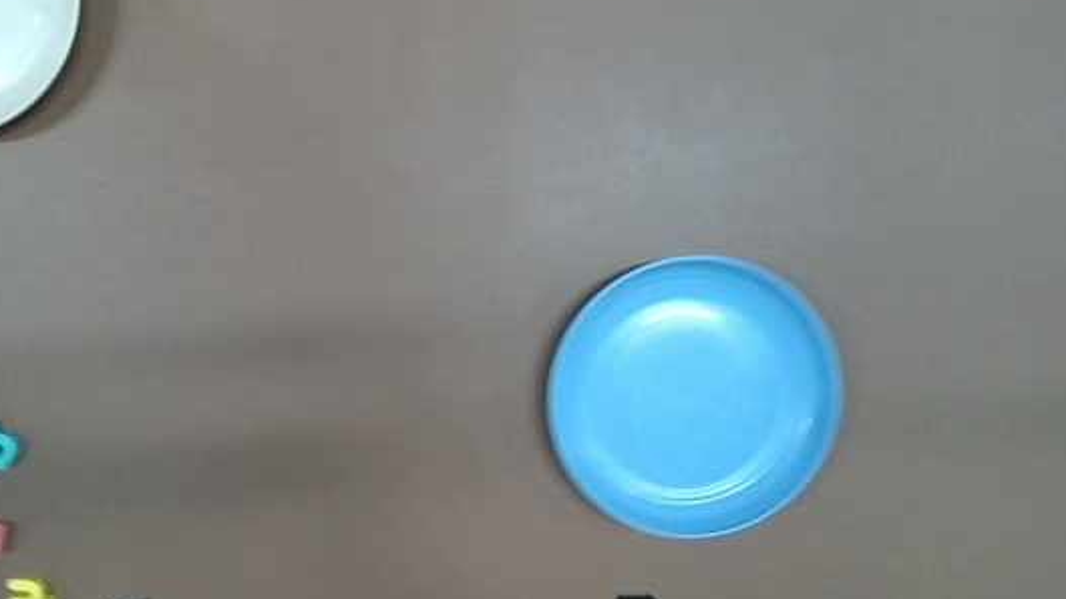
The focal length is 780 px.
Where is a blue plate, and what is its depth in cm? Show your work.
Location: (698, 376)
Endpoints: (548, 396), (841, 396)
Span in the image = 841 - 548 = 293 px
Real span ≈ 20.0 cm
Distance from the camera = focal length × real span / span in the image = 780 × 20.0 / 293 = 53.2 cm
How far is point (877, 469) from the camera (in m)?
0.558
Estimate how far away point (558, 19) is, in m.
0.534
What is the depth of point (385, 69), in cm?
54.1
